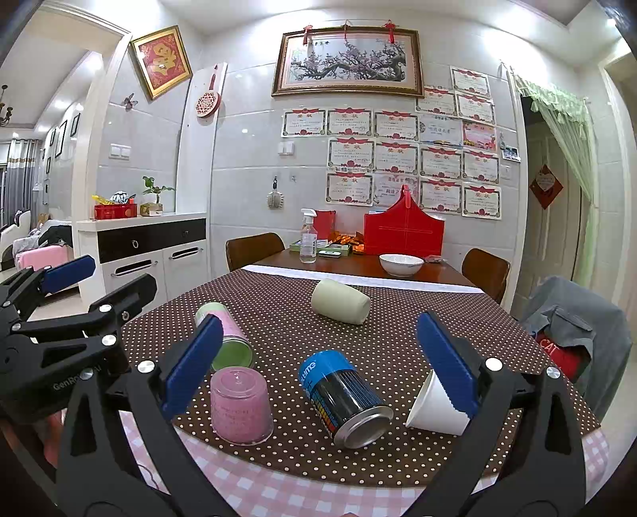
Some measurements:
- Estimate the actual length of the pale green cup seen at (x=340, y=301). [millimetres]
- close to 121 mm
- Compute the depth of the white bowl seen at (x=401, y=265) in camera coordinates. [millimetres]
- 821 mm, roughly.
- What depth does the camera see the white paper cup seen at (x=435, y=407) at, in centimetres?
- The camera is 18.5 cm from the white paper cup seen at (x=435, y=407).
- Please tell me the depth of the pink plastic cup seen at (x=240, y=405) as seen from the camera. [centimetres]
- Looks like 17.9 cm.
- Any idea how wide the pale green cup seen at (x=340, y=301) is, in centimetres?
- Something like 7.6 cm.
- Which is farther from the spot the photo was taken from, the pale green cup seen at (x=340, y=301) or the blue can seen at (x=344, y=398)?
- It would be the pale green cup.
